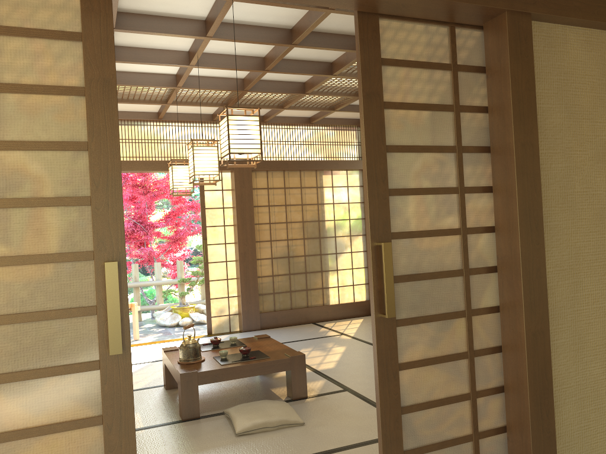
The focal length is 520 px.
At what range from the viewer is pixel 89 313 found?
5.62 feet

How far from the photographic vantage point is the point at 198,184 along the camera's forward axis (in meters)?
4.50

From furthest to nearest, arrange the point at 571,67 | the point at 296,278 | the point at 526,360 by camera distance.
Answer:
the point at 296,278, the point at 571,67, the point at 526,360

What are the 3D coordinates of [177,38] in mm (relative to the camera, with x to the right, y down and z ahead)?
(-1065, -1596, 4444)

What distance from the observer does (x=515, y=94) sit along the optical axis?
2.20 m

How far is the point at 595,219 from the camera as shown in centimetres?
243

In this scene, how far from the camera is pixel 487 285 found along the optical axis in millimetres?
2347

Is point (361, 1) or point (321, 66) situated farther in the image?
point (321, 66)

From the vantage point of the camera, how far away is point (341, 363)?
17.1 feet

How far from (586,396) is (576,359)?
185 millimetres

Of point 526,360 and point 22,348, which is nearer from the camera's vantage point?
point 22,348

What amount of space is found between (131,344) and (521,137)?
19.2 ft

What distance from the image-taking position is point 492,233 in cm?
237

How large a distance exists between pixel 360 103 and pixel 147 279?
11.6 meters

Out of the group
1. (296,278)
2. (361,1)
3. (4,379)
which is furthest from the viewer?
(296,278)

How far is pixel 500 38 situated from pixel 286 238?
5527 mm

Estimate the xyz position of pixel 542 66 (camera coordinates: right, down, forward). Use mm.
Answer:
(1067, -715, 2334)

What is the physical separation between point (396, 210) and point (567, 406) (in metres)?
1.18

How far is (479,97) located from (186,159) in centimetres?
375

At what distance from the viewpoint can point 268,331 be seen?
714 centimetres

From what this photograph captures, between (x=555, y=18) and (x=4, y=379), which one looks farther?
(x=555, y=18)

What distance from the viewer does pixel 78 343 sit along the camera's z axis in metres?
1.70

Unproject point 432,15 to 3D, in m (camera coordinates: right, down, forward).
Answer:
(0.54, -0.89, 2.20)
